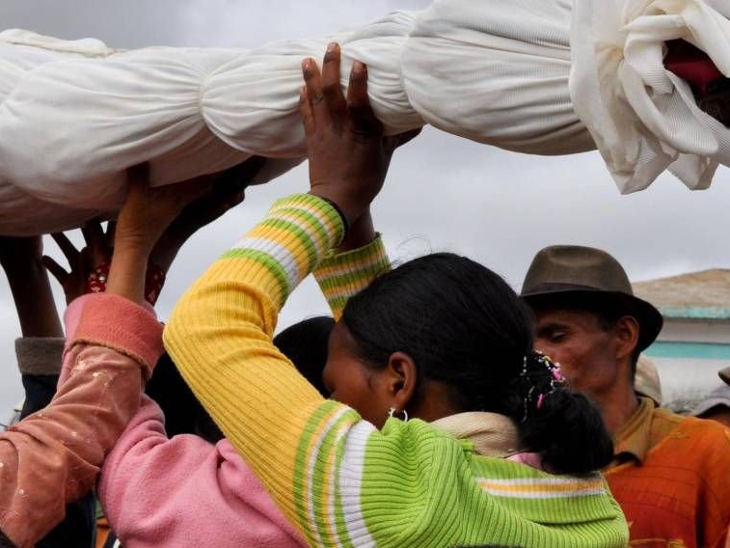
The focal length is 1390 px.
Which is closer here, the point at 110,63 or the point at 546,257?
the point at 110,63

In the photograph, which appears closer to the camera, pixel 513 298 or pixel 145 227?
pixel 513 298

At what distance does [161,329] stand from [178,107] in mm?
468

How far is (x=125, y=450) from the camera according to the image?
108 inches

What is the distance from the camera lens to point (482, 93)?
7.98ft

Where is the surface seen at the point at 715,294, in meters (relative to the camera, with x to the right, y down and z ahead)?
(2.94, 0.17, 11.78)

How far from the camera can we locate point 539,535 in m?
2.28

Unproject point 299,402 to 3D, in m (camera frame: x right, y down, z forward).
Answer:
(-0.11, 0.21, 2.25)

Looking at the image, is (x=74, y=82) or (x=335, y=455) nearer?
(x=335, y=455)

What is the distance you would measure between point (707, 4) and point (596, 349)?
1618 millimetres

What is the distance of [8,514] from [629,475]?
1.59 m

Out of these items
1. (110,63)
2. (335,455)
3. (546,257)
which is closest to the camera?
(335,455)

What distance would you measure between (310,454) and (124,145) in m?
1.03

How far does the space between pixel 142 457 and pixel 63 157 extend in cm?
72

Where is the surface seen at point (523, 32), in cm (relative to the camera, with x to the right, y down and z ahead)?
(28, -42, 243)

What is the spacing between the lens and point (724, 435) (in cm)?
352

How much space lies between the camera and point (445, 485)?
2184mm

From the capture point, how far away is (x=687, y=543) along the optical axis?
132 inches

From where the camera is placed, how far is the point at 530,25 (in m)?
2.43

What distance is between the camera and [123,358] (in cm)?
280

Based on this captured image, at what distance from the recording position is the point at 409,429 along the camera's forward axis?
2.26 m

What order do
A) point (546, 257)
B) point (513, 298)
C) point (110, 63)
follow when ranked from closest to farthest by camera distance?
point (513, 298) → point (110, 63) → point (546, 257)

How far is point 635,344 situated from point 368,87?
1460 millimetres
